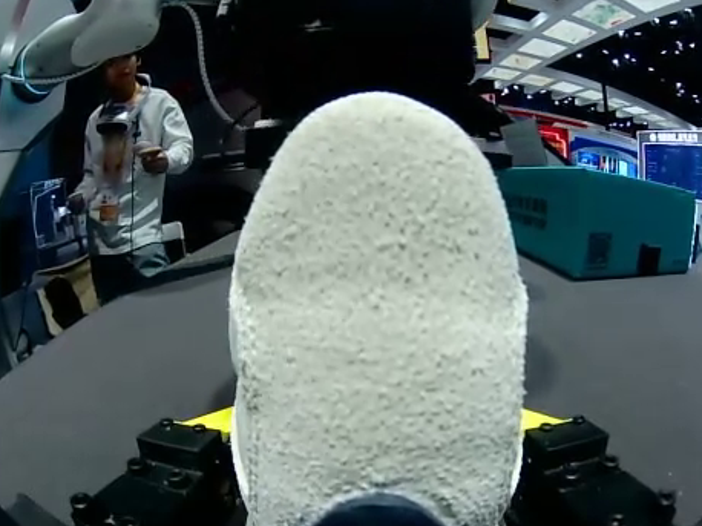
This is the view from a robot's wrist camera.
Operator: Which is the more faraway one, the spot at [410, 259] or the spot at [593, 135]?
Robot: The spot at [593, 135].
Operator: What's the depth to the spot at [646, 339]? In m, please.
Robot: 0.183 metres.
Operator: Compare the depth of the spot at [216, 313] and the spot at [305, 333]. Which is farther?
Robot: The spot at [216, 313].
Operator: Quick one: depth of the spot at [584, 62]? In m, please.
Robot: 3.996 metres.
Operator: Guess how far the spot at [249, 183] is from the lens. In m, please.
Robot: 2.544 metres.
